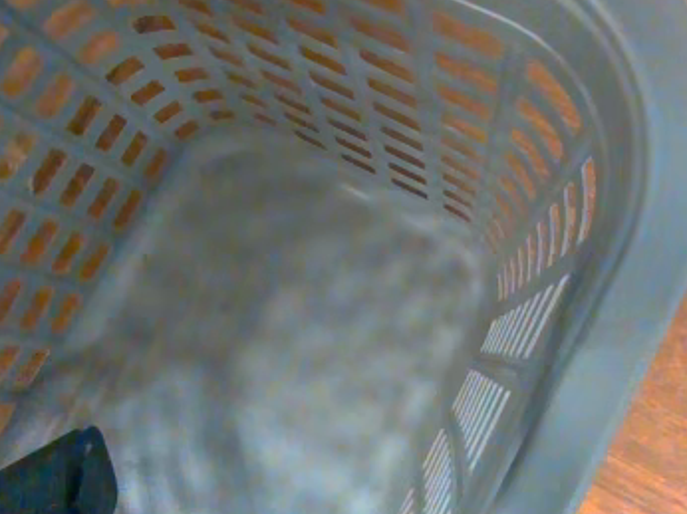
Input: The grey basket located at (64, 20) closer than 70 centimetres to the fingertips? Reply YES or NO.
Output: YES
